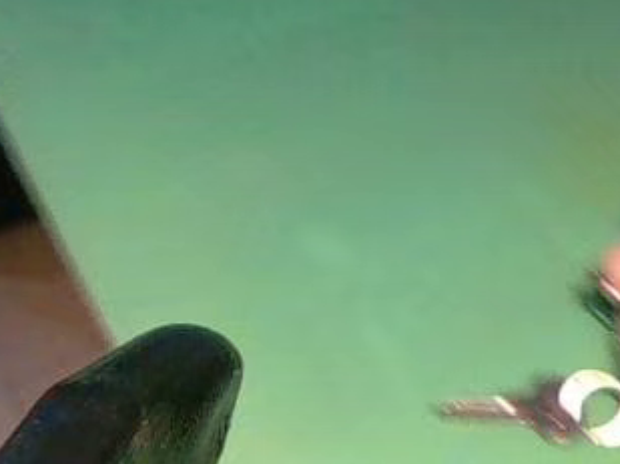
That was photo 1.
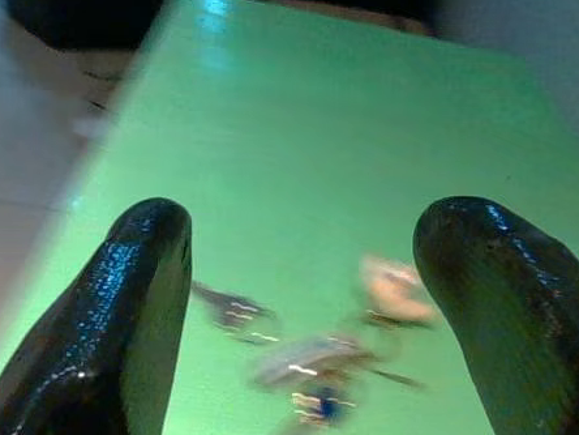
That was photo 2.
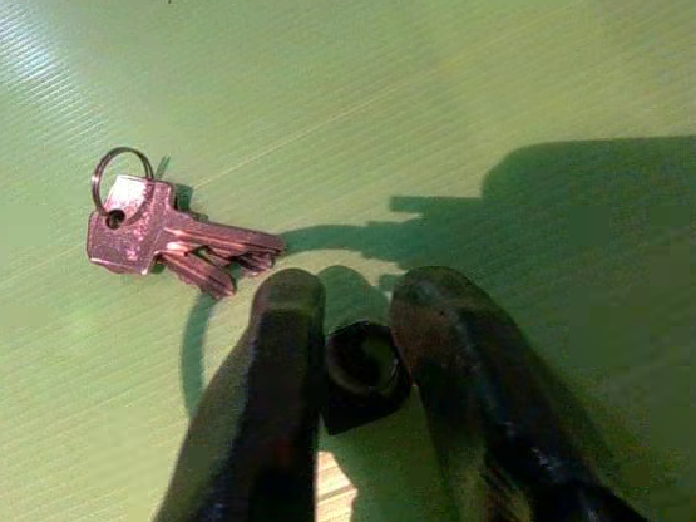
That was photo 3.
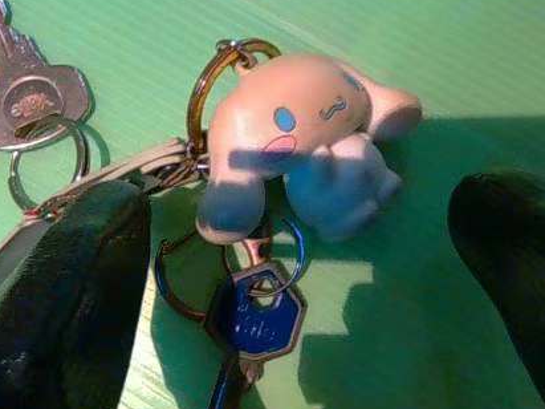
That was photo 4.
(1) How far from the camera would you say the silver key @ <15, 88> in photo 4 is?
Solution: about 12.2cm
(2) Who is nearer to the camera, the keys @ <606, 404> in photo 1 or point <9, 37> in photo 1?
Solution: the keys @ <606, 404> in photo 1
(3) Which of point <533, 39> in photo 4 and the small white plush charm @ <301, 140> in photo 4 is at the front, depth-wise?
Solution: the small white plush charm @ <301, 140> in photo 4
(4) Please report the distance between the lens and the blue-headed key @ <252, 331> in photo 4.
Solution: about 11.1cm
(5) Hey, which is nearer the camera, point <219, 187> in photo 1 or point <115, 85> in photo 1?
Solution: point <219, 187> in photo 1
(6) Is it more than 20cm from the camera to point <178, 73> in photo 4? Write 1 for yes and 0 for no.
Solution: 0
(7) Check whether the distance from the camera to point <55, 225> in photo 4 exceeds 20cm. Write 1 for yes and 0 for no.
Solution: 0
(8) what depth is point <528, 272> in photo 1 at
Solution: about 32.4cm
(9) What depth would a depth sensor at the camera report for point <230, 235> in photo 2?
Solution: about 35.5cm
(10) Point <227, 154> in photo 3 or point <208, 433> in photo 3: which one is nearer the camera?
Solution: point <208, 433> in photo 3
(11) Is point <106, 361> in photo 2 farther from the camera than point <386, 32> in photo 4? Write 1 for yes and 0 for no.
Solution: 0
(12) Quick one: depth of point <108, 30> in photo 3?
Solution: about 15.9cm
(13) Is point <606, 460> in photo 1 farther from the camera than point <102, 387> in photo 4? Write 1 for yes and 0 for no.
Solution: 1
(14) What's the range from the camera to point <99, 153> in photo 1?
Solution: about 38.9cm
